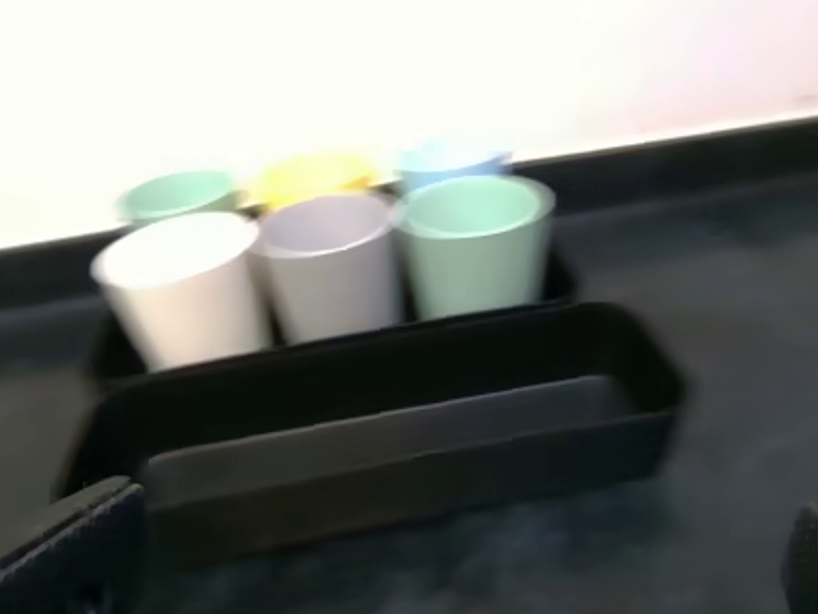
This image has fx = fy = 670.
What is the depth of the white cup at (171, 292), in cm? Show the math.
Actual span ≈ 6.8 cm
Edge pixels: (112, 304), (250, 277)
Span in the image = sqrt((250 - 112)^2 + (304 - 277)^2) = 141 px
Depth = focal length * actual span / span in the image = 670 * 6.8 / 141 = 32.3 cm
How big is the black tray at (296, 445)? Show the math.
Actual span ≈ 26.9 cm
Edge pixels: (58, 490), (677, 371)
Span in the image = sqrt((677 - 58)^2 + (490 - 371)^2) = 630 px
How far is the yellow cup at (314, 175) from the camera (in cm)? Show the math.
Actual span ≈ 8.2 cm
Edge pixels: (254, 190), (371, 162)
Span in the image = sqrt((371 - 254)^2 + (190 - 162)^2) = 120 px
Depth = focal length * actual span / span in the image = 670 * 8.2 / 120 = 45.8 cm
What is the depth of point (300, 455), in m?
0.332
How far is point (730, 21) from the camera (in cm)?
50.1
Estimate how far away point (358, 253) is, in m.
0.333
